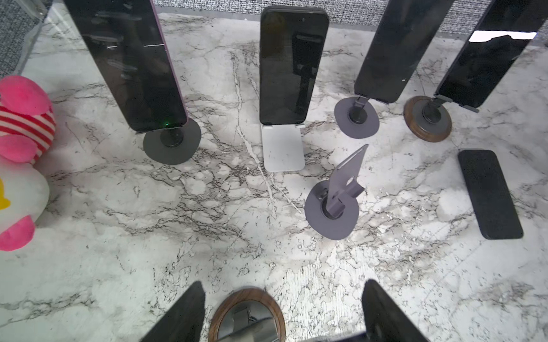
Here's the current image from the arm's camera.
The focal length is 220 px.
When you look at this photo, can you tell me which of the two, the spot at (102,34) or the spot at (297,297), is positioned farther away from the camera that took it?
spot at (297,297)
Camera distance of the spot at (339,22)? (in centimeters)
50.0
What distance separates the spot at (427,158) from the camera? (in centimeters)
37.6
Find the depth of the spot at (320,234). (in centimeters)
31.8
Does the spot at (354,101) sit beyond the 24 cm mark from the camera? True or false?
true
